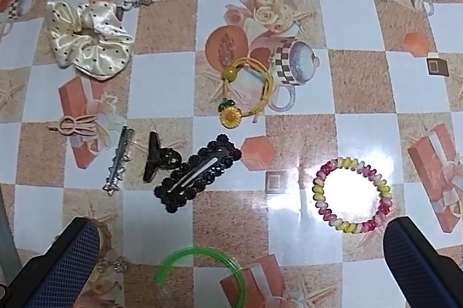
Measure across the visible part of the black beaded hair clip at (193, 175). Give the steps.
Real span ≈ 8.1 cm
Edge pixels: (161, 201), (233, 144)
Apparent span = √((233 - 161)² + (201 - 144)²) = 92 px
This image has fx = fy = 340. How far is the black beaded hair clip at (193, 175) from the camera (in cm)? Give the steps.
Depth = focal length × real span / apparent span = 340 × 8.1 / 92 = 29.9 cm
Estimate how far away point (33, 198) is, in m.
0.29
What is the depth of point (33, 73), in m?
0.33
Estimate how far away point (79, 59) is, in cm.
30.7
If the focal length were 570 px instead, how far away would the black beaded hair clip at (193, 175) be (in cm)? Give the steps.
Depth = focal length × real span / apparent span = 570 × 8.1 / 92 = 50.2 cm
